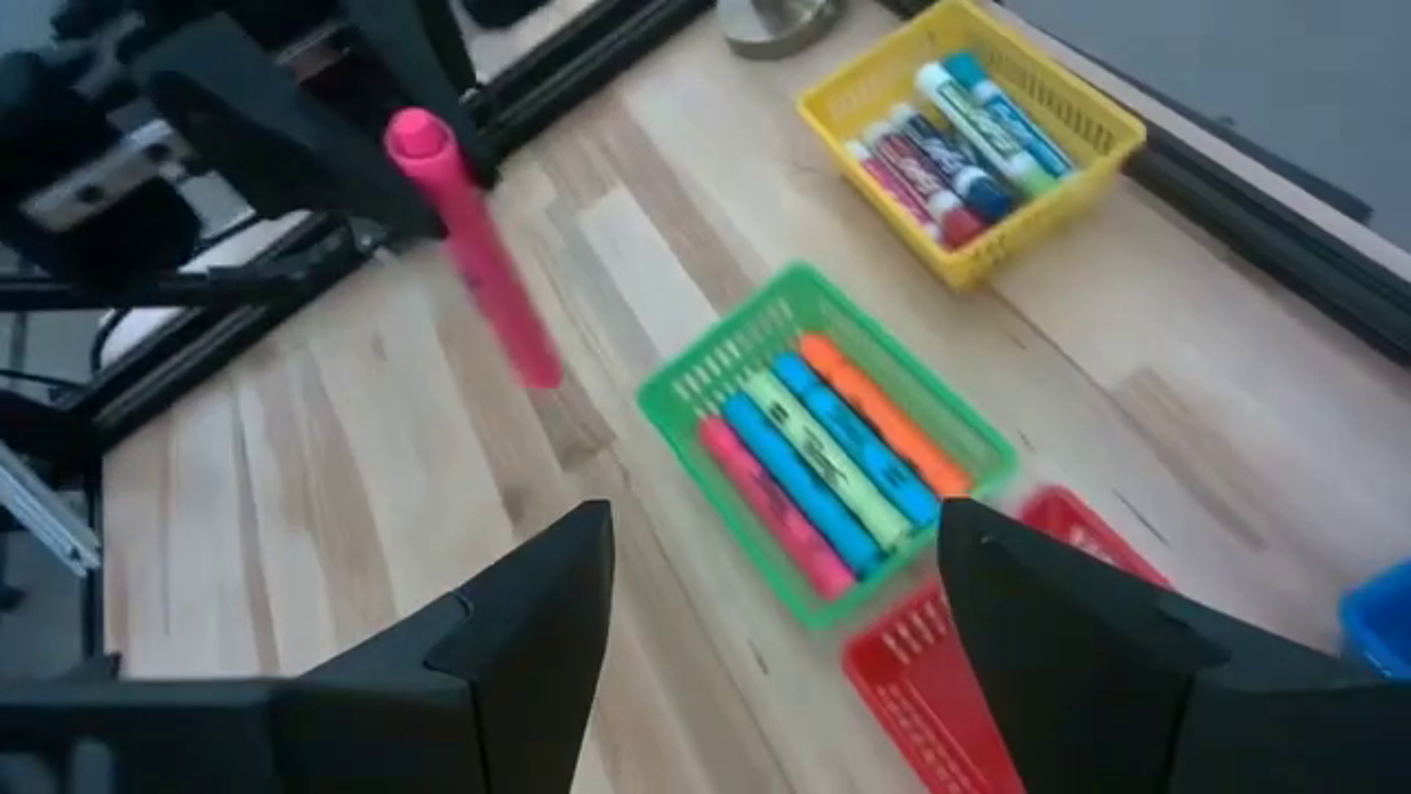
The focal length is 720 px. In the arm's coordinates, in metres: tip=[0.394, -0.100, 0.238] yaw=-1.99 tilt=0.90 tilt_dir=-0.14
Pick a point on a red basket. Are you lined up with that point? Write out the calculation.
Red basket: at (905, 660)
Spot straight below the gripper: (916, 692)
Gap right in the image ≈ -0.002 m
Gap up in the image ≈ 0.012 m
Image right, in the arm's axes = (cos(yaw), sin(yaw)) = (cos(-1.99), sin(-1.99)) = (-0.407, -0.913)
Image up, in the arm's axes = (-sin(yaw), cos(yaw)) = (0.913, -0.407)
Move = gap right · image right + gap up · image up = -0.002 · (-0.407, -0.913) + 0.012 · (0.913, -0.407) = (0.012, -0.003) m
Target = tip + move = (0.394, -0.100) + (0.012, -0.003) = (0.406, -0.103) m
Distance to move = √(0.012² + (-0.003)²) = 0.012 m
Lined up (within 0.02 m)? 0.012 < 0.02, so yes
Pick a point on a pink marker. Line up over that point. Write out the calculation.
Pink marker: at (419, 142)
Spot straight below the gripper: (916, 692)
Gap right in the image ≈ -0.086 m
Gap up in the image ≈ 0.106 m
Image right, in the arm's axes = (cos(yaw), sin(yaw)) = (cos(-1.99), sin(-1.99)) = (-0.407, -0.913)
Image up, in the arm's axes = (-sin(yaw), cos(yaw)) = (0.913, -0.407)
Move = gap right · image right + gap up · image up = -0.086 · (-0.407, -0.913) + 0.106 · (0.913, -0.407) = (0.132, 0.035) m
Target = tip + move = (0.394, -0.100) + (0.132, 0.035) = (0.526, -0.065) m
Distance to move = √(0.132² + 0.035²) = 0.137 m
Lined up already (within 0.02 m)? 0.137 ≥ 0.02, so no
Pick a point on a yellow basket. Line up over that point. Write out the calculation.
Yellow basket: at (1099, 133)
Spot straight below the gripper: (916, 692)
Gap right in the image ≈ 0.128 m
Gap up in the image ≈ 0.251 m
Image right, in the arm's axes = (cos(yaw), sin(yaw)) = (cos(-1.99), sin(-1.99)) = (-0.407, -0.913)
Image up, in the arm's axes = (-sin(yaw), cos(yaw)) = (0.913, -0.407)
Move = gap right · image right + gap up · image up = 0.128 · (-0.407, -0.913) + 0.251 · (0.913, -0.407) = (0.177, -0.219) m
Target = tip + move = (0.394, -0.100) + (0.177, -0.219) = (0.571, -0.319) m
Distance to move = √(0.177² + (-0.219)²) = 0.282 m
Lined up already (within 0.02 m)? 0.282 ≥ 0.02, so no
